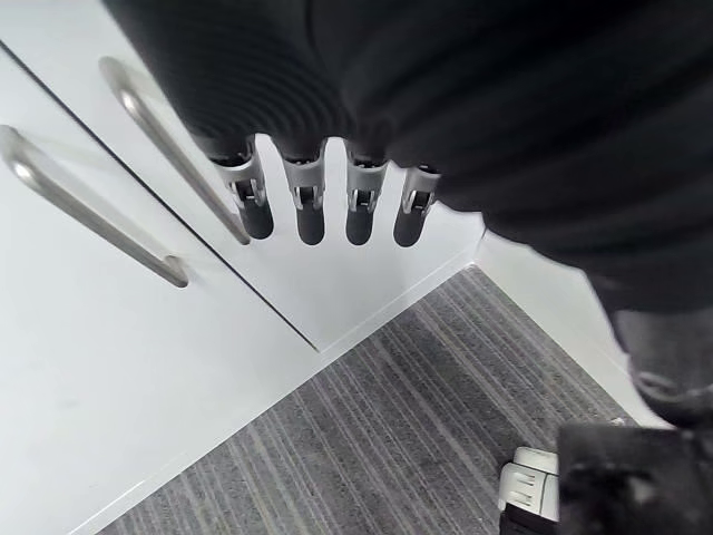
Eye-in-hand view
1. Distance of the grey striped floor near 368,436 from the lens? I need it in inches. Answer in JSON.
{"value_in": 26.2}
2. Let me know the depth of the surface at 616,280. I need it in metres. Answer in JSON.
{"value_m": 0.074}
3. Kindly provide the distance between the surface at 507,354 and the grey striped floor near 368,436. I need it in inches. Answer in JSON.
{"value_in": 12.6}
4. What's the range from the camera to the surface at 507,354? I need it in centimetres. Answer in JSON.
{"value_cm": 67.7}
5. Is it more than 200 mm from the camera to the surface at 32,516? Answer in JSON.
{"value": true}
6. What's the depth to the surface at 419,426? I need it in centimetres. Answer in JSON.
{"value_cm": 65.7}
